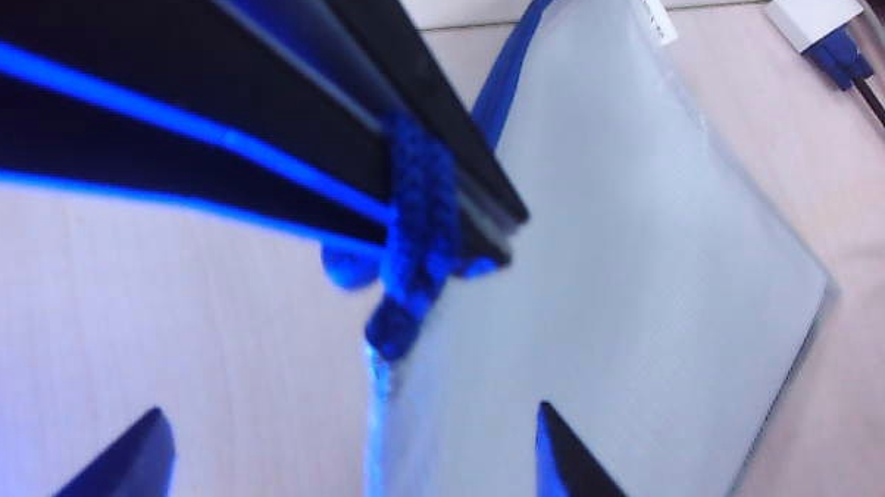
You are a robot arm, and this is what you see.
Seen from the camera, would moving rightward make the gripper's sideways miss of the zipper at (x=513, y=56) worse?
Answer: no
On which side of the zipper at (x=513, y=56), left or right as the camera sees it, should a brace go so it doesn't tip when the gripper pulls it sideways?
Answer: left
